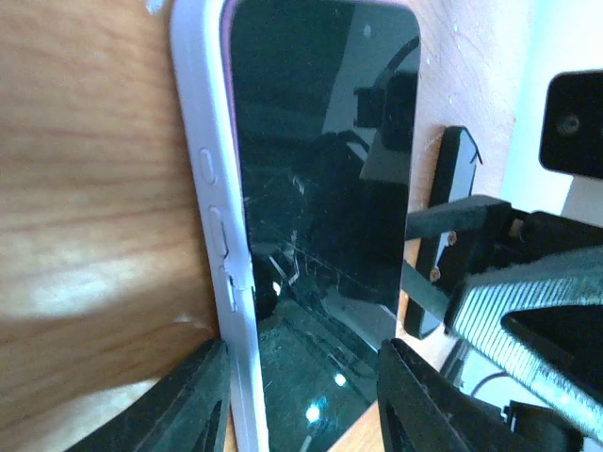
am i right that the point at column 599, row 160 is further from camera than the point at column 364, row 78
yes
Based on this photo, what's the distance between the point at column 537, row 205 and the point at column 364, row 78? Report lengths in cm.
68.9 centimetres
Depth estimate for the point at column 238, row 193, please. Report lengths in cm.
7.6 centimetres
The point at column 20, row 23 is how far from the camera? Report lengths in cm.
5.0 centimetres
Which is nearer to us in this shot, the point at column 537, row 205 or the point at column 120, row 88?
the point at column 120, row 88
